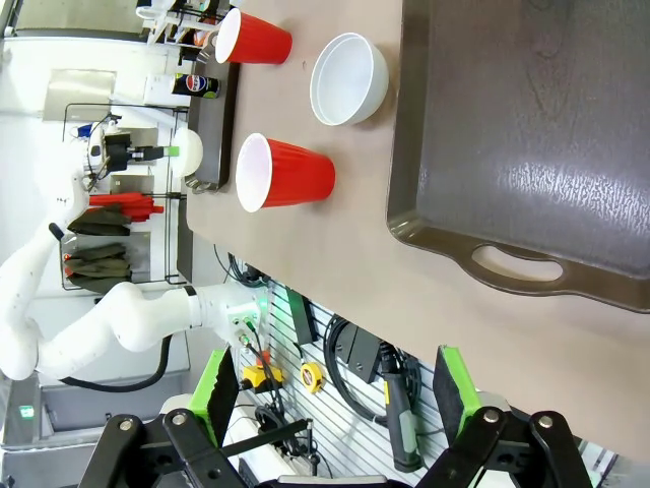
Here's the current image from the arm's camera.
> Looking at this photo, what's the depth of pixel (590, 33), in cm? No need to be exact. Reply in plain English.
Relative to the camera, pixel (590, 33) sits at a depth of 20 centimetres.
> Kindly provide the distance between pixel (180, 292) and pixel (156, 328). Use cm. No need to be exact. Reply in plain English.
Taking depth into account, pixel (180, 292) and pixel (156, 328) are 13 centimetres apart.
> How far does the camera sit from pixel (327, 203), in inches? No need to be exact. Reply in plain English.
The camera sees pixel (327, 203) at a depth of 20 inches.
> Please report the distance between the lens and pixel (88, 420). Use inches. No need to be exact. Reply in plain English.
The camera is separated from pixel (88, 420) by 142 inches.
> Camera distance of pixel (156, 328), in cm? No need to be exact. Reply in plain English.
Along the camera's viewing axis, pixel (156, 328) is 81 centimetres out.
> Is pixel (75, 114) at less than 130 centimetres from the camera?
no
